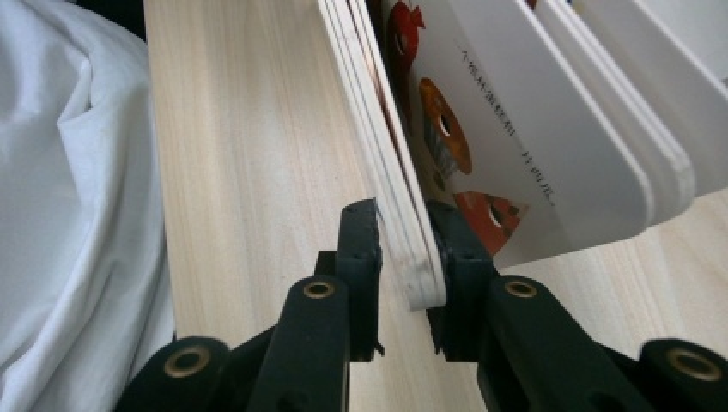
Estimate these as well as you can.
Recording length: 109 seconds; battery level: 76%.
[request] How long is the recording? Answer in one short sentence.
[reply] The recording is 109 seconds long.
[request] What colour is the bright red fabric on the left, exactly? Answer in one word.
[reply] White
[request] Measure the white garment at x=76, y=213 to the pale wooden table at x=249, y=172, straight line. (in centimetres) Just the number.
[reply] 10.6
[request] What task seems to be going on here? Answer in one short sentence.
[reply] The gripper seems to be holding or turning the thick pages of a board book.
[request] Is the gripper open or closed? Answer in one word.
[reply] Closed
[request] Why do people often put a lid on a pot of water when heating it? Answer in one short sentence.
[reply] A lid traps heat so the water boils faster.
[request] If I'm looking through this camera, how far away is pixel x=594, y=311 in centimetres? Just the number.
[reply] 16.9
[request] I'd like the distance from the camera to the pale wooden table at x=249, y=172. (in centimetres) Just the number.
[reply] 20.2
